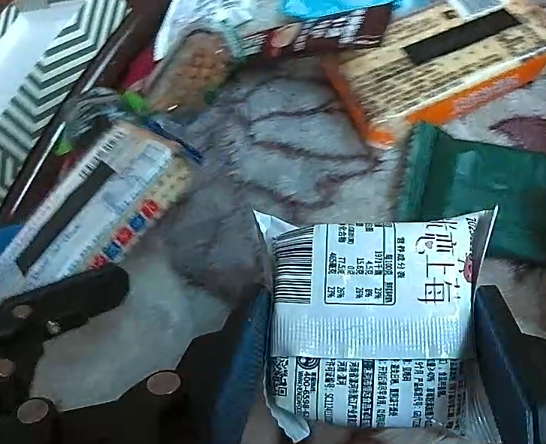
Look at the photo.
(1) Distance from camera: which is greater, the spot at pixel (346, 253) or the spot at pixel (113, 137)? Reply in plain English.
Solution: It's the spot at pixel (113, 137).
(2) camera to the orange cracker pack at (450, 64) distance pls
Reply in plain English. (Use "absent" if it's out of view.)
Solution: That's 17.9 cm.
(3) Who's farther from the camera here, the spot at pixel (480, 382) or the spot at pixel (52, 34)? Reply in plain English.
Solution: That's the spot at pixel (52, 34).
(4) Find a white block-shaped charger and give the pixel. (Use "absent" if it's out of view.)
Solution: absent
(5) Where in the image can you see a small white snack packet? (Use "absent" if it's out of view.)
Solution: (375, 305)
